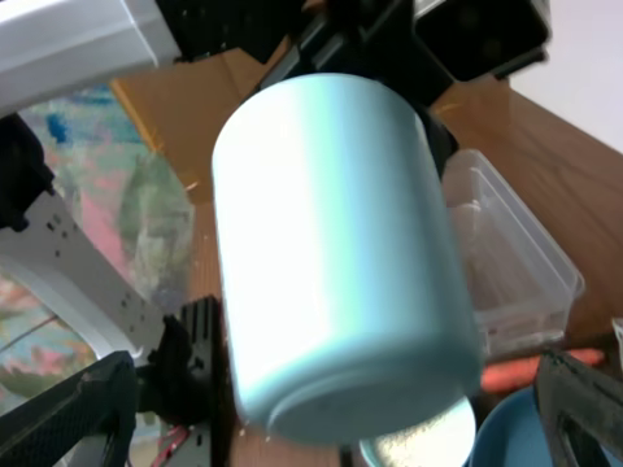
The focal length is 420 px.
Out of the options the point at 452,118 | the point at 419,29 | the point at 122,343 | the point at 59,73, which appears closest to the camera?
the point at 419,29

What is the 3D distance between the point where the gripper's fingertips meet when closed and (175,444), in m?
0.501

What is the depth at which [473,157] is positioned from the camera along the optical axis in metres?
0.657

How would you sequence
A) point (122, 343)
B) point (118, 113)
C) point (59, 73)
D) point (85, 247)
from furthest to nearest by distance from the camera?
point (118, 113) > point (122, 343) > point (85, 247) > point (59, 73)

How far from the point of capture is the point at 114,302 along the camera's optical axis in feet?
1.426

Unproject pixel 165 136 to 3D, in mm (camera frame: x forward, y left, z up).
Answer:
(927, 313, 209)

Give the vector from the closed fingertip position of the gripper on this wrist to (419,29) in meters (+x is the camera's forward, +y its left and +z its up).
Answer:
(0.074, -0.038, 0.118)

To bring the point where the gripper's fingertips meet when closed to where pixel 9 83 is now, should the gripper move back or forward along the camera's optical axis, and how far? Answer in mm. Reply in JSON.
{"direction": "forward", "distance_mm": 167}

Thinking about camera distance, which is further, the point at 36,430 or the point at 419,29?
the point at 419,29

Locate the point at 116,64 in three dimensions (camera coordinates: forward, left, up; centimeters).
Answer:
(25.1, 11.3, 9.9)

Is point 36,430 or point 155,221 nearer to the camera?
point 36,430

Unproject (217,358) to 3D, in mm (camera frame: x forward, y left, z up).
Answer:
(615, 134, -180)

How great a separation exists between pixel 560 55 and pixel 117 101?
2.843 ft

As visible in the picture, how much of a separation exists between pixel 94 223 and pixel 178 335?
0.591 m

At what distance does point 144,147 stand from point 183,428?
62.8cm

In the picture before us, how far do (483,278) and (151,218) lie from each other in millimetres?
788

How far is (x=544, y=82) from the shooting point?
833 mm

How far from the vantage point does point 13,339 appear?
1.192 metres

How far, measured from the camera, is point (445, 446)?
0.415 meters

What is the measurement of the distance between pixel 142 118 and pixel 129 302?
0.560 m

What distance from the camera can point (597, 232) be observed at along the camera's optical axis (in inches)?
22.87

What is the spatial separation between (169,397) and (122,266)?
27.07 inches

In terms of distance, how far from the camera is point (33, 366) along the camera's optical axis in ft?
4.147

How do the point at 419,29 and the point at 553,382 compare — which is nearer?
the point at 553,382

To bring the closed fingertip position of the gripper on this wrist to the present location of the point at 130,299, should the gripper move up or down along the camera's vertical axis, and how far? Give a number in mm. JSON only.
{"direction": "down", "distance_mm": 36}

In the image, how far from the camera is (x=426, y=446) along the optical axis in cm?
43.4

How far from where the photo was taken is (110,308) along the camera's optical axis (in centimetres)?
42.8
